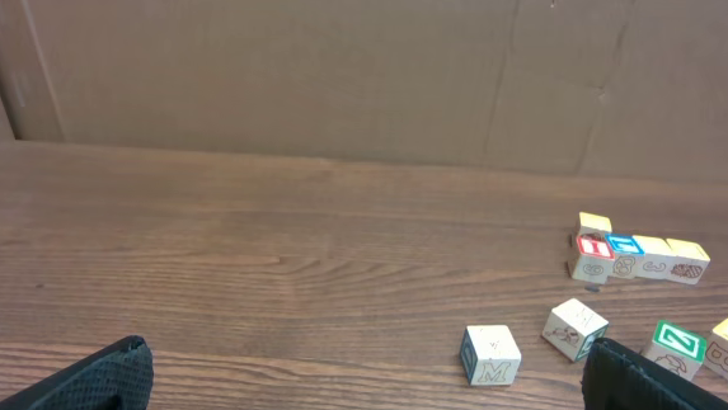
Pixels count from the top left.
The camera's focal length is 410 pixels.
For the log: distance between the spot at pixel (x=339, y=282) and the spot at pixel (x=525, y=22) in cm? Round it. Answer: The distance is about 41 centimeters.
How far is the spot at pixel (x=283, y=136) away from the spot at pixel (x=588, y=254) in cm? Round it. Answer: About 43 centimeters apart.
Which one's further back, the spot at pixel (x=450, y=37) or the spot at pixel (x=339, y=282)? Answer: The spot at pixel (x=450, y=37) lies farther out.
Is the spot at pixel (x=588, y=254) more distant from the camera than 18 centimeters? Answer: Yes
So how far away from us is the spot at pixel (x=525, y=22) in this picture in cm? Round it. Answer: 53 centimeters.
Please report the distance between the lens and the spot at pixel (x=609, y=373). Use cm. Round it. Answer: I'd say 8 centimeters.
what depth is the spot at pixel (x=48, y=183) at
Use cm. Round it. Answer: It's about 51 centimeters away.
